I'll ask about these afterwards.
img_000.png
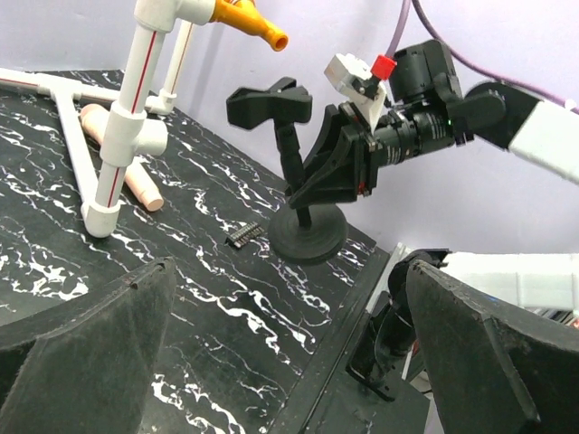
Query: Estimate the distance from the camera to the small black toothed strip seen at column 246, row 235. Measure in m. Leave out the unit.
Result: 0.610
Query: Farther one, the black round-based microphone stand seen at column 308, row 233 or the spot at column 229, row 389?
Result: black round-based microphone stand seen at column 308, row 233
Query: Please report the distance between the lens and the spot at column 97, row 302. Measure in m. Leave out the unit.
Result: 0.098
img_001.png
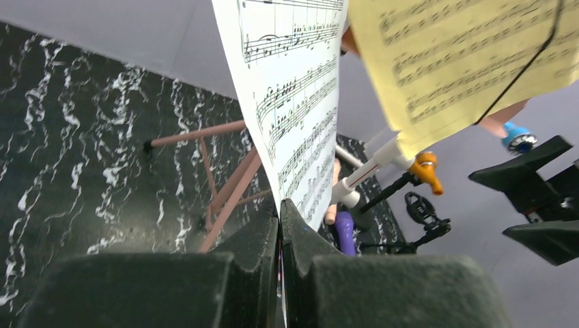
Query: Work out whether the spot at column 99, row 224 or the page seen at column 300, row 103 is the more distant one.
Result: spot at column 99, row 224
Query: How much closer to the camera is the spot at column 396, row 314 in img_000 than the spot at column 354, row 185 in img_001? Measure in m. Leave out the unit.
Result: 0.111
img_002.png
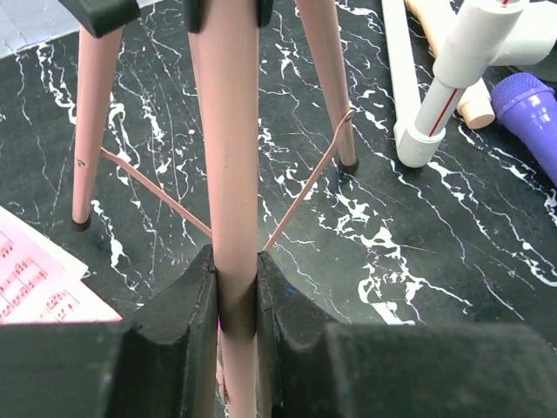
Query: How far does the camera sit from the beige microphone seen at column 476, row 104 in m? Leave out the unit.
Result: 0.398
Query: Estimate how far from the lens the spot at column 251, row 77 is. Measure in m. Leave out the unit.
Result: 0.090
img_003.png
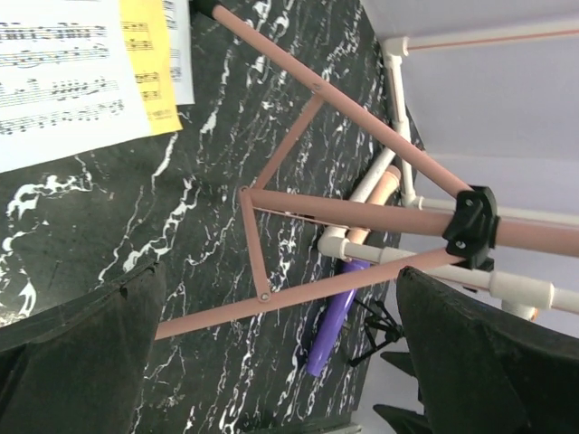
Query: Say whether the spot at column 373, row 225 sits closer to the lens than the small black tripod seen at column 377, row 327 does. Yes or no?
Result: Yes.
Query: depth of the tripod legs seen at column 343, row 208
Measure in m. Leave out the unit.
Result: 0.361
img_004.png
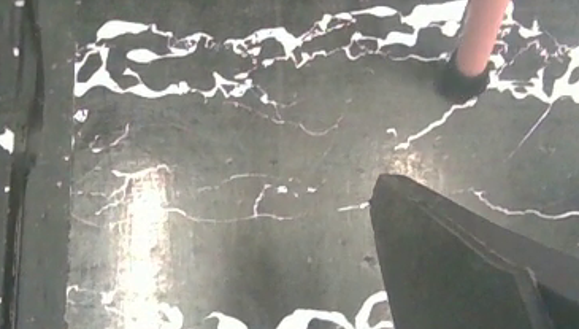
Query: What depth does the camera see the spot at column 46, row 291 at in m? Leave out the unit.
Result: 0.326
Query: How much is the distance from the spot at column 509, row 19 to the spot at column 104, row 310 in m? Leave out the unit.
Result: 0.237
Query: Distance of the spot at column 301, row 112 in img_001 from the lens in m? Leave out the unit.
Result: 0.151
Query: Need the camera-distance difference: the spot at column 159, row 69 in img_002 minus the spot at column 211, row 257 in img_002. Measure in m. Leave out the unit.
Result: 0.336
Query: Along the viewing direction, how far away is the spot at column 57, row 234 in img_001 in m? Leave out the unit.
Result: 0.436
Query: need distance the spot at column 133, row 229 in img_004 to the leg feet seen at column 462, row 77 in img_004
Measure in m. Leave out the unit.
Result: 0.172
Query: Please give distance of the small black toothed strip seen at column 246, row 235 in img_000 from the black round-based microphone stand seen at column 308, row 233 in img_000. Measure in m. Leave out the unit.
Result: 0.130
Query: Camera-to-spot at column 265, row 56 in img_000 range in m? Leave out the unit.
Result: 0.786
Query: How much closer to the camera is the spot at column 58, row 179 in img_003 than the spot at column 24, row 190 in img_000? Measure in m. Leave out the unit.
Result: 0.194
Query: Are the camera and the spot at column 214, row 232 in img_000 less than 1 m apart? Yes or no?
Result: Yes.
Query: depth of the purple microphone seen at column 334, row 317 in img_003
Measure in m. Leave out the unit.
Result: 0.683
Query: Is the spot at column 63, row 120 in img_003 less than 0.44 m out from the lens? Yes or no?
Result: Yes.
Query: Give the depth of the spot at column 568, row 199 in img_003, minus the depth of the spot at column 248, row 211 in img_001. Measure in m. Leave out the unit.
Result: 0.236
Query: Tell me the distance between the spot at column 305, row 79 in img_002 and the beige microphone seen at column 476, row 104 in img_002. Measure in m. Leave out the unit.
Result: 0.184
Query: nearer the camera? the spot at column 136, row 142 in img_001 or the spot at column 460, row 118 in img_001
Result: spot at column 460, row 118 in img_001
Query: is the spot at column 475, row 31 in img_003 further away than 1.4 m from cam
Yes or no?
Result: No.
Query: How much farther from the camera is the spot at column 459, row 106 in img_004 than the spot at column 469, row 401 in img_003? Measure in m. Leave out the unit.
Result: 0.246
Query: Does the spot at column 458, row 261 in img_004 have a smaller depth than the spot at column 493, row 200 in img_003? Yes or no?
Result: Yes.
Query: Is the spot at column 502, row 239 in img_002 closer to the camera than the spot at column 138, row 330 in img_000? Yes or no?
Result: No.
